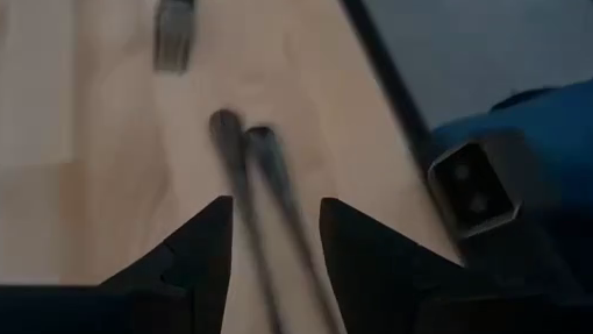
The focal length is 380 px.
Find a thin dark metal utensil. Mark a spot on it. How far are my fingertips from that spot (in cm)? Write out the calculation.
Where the fingertips would meet: pixel (282, 218), depth ~ 11.0 cm
Thin dark metal utensil: pixel (177, 2), depth ~ 26.8 cm
Forward = object depth - fingertip depth = 26.8 - 11.0 = 15.8 cm
Right of the fingertips ~ -6.0 cm
Down from the fingertips ~ -12.6 cm
Distance = sqrt(forward**2 + right**2 + down**2) = sqrt(15.8**2 + (-6.0)**2 + (-12.6)**2) = 21.1 cm
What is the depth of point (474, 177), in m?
0.190
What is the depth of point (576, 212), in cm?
17.9
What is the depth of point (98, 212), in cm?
19.9
